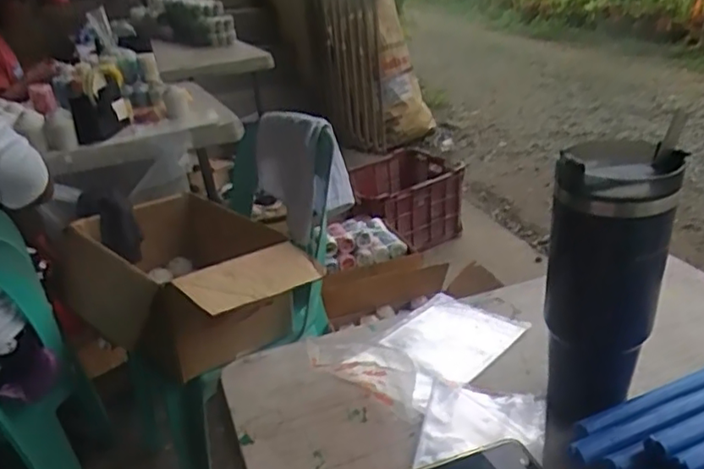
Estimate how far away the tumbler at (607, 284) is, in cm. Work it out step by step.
Edges: (624, 139), (600, 411)
True span ≈ 21.8 cm
Apparent span = √((624 - 600)² + (411 - 139)²) = 273 px
Focal length ≈ 610 px
Depth = focal length · true span / apparent span = 610 · 21.8 / 273 = 48.7 cm
